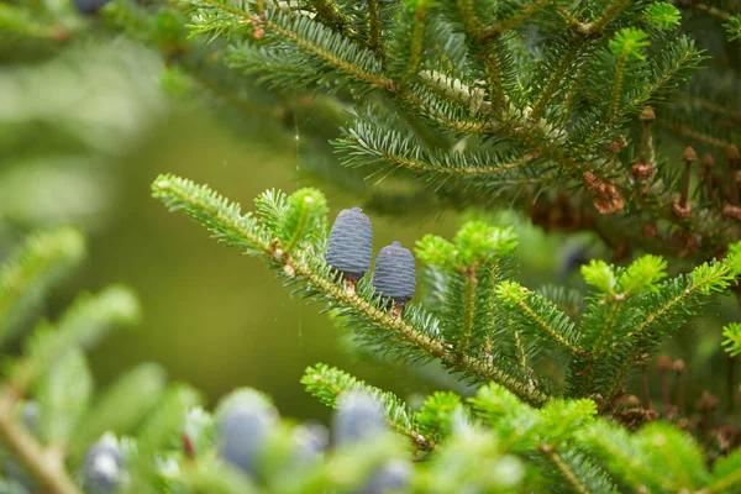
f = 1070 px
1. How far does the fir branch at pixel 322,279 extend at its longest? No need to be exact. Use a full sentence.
The true length of the fir branch at pixel 322,279, not its pixel size, is 297 mm.
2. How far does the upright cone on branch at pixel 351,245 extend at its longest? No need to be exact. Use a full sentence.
The true length of the upright cone on branch at pixel 351,245, not its pixel size, is 55 mm.
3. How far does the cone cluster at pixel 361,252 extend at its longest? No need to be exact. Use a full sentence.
The true length of the cone cluster at pixel 361,252, not its pixel size, is 74 mm.
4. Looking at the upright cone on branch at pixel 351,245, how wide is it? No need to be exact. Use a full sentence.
To grasp the upright cone on branch at pixel 351,245, the gripper must open about 30 mm.
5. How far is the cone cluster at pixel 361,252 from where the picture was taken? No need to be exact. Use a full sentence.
Along the camera's viewing axis, the cone cluster at pixel 361,252 is 749 mm out.
